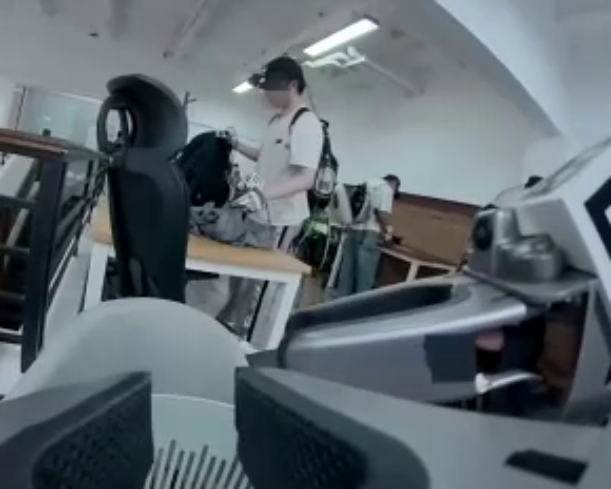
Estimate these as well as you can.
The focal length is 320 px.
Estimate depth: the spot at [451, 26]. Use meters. 1.574 meters
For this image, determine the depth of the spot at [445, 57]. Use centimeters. 363.4 centimeters
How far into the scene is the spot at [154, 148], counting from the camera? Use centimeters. 50.3 centimeters
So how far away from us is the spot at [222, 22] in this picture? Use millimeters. 3993 millimeters
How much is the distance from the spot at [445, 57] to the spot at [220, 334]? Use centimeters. 439.0 centimeters
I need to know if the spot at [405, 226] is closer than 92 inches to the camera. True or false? false
